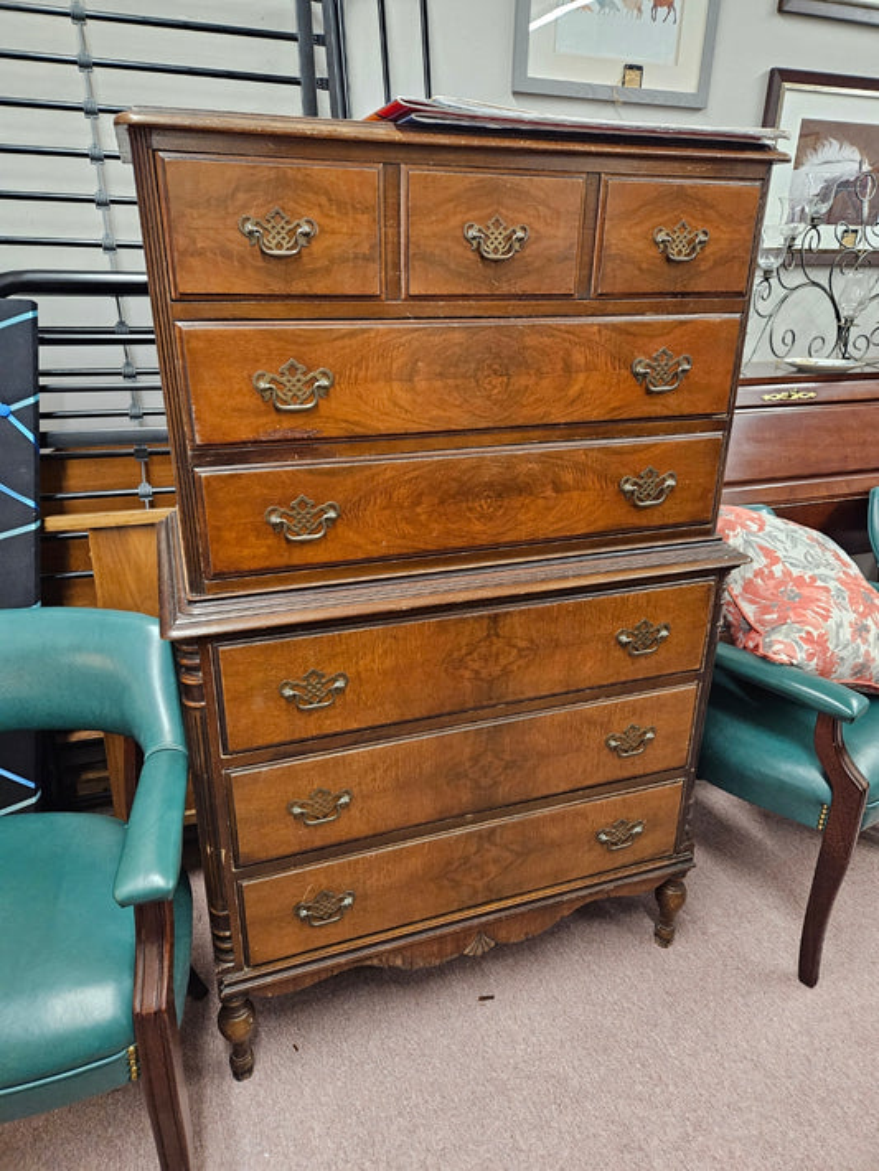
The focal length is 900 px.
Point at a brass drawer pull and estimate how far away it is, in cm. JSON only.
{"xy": [294, 386], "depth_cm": 119.0}
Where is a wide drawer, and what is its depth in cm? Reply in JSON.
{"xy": [454, 376], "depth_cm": 127.2}
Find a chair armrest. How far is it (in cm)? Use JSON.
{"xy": [154, 830], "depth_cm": 112.4}
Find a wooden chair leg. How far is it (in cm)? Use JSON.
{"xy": [833, 843], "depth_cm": 162.8}
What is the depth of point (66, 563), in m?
1.922
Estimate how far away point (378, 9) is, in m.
1.870
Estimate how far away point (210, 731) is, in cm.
130.8
